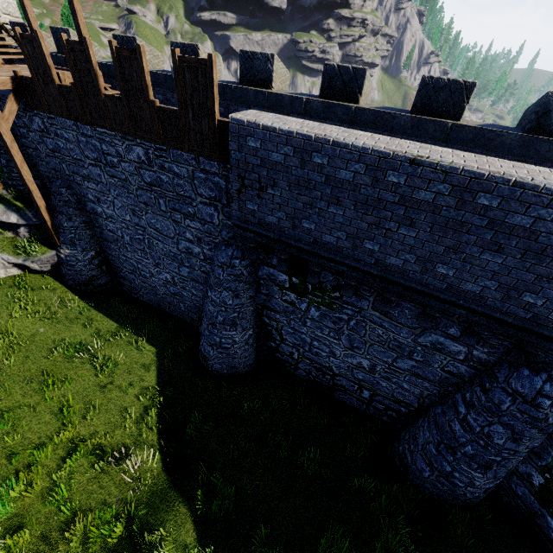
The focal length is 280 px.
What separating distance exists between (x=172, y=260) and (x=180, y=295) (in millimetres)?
1928

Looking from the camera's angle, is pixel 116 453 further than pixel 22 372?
No

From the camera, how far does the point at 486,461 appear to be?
6703 millimetres

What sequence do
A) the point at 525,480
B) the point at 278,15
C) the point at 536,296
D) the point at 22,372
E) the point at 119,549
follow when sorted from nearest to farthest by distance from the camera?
the point at 536,296 → the point at 119,549 → the point at 525,480 → the point at 22,372 → the point at 278,15

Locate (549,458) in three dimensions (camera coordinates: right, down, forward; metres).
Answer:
(6.40, 4.26, 6.47)

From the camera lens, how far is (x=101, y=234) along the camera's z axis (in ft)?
40.7

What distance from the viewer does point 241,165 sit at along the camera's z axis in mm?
6523

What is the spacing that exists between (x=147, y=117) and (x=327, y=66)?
5.46 meters

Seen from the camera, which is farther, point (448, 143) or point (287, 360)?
point (287, 360)

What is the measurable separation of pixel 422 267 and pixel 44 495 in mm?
10525

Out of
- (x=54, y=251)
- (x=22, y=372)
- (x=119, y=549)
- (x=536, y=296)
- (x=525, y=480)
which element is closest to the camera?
(x=536, y=296)

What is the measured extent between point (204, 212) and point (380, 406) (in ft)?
29.3

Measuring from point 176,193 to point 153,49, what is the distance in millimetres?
7355

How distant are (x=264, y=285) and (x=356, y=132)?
17.0 feet

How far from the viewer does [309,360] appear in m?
10.3

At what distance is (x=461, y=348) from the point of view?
22.8ft

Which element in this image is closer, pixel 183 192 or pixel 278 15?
pixel 183 192

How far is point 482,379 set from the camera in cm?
684

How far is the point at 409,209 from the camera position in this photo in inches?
208

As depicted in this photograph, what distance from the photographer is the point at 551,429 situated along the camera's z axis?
605 centimetres

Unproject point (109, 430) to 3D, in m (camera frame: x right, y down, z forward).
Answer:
(-5.19, 4.79, 8.59)

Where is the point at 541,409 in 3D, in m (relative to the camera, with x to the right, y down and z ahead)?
(5.64, 2.82, 5.89)

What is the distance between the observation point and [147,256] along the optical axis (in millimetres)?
11586
